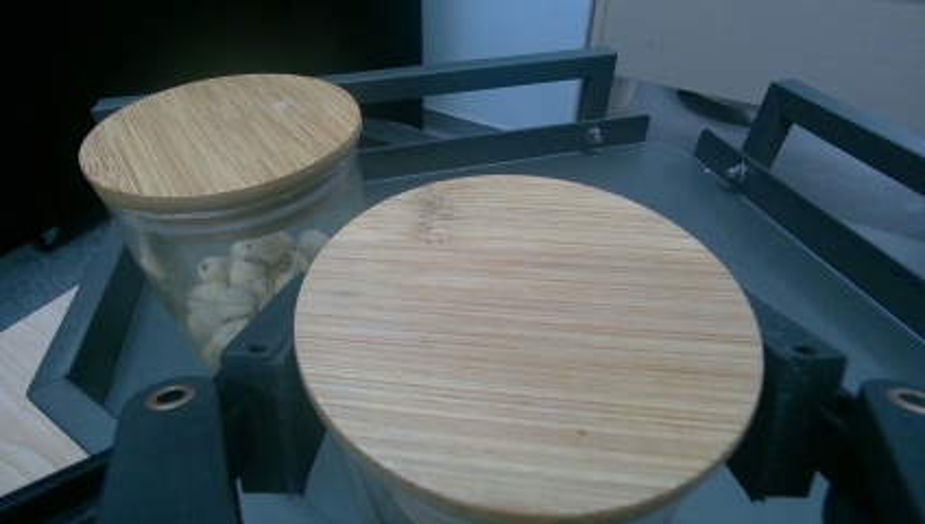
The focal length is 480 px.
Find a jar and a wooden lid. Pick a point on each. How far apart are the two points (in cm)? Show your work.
Jar: pixel (219, 167), depth ≈ 9.5 cm
Wooden lid: pixel (529, 341), depth ≈ 6.7 cm
Offset across the image ≈ 6.6 cm
Depth offset = 9.5 - 6.7 = 2.8 cm
Distance = √(offset across the image² + depth offset²) = √(6.6² + 2.8²) = 7.2 cm
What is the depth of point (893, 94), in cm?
105.9
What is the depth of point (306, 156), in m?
0.099
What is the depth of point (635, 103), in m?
1.970
